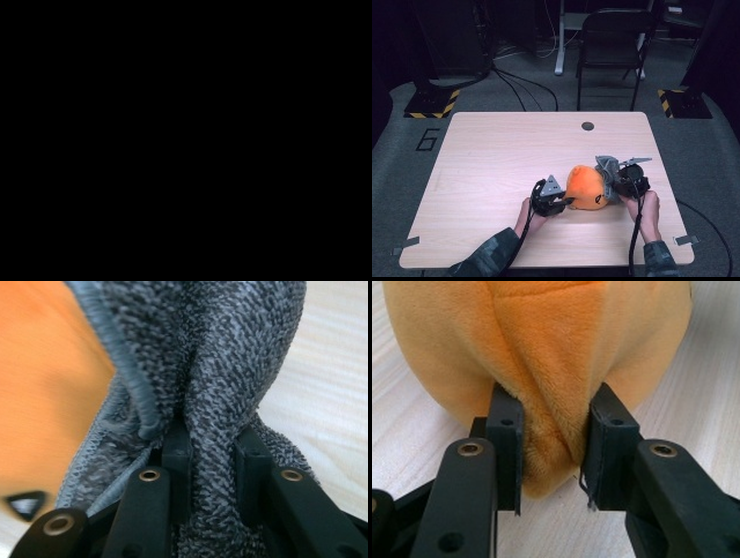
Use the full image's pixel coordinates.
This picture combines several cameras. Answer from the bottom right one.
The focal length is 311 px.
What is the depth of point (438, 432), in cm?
15.6
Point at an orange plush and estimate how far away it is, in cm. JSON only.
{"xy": [533, 323], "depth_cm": 7.2}
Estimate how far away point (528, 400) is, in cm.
8.4
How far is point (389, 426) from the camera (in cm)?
15.7
